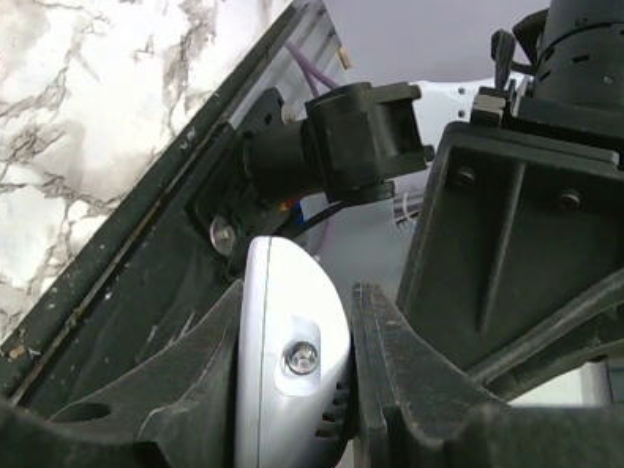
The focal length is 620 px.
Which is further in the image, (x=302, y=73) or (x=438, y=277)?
(x=302, y=73)

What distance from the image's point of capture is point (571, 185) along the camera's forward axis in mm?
169

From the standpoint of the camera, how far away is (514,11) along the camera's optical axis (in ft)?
2.23

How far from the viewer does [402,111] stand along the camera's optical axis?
1.463 ft

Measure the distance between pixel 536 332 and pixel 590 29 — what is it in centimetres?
12.0

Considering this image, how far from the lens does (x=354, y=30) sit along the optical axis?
2.418 ft

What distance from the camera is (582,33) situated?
8.48 inches

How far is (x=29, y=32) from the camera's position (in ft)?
1.15

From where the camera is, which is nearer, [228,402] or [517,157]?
[228,402]

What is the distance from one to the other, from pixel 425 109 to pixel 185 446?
0.41 metres

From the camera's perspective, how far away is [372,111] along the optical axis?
440 millimetres

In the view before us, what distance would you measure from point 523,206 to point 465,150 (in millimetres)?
24

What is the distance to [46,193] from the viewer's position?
342 mm

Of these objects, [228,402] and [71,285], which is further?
[71,285]

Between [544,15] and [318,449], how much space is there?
9.47 inches

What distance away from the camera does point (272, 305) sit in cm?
10.0

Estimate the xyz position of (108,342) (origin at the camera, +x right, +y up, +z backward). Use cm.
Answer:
(-11.7, -6.2, -36.3)

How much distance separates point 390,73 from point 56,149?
0.50 meters

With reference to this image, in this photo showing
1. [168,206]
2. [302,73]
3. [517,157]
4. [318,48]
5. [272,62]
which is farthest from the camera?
[318,48]

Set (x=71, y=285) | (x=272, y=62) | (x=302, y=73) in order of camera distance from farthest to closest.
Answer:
(x=302, y=73), (x=272, y=62), (x=71, y=285)

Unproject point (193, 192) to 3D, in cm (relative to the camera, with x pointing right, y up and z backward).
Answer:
(-8.6, 3.1, -45.6)

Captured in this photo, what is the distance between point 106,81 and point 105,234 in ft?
0.33

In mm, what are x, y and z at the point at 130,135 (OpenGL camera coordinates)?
(-119, 65, -410)
